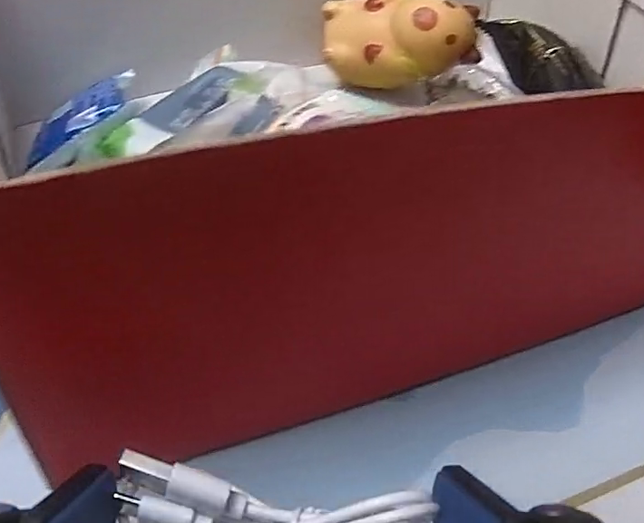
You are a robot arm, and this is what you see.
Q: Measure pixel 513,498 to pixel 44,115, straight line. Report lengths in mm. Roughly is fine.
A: 266
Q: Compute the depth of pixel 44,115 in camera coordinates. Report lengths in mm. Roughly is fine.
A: 305
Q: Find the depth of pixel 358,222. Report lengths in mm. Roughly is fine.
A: 143
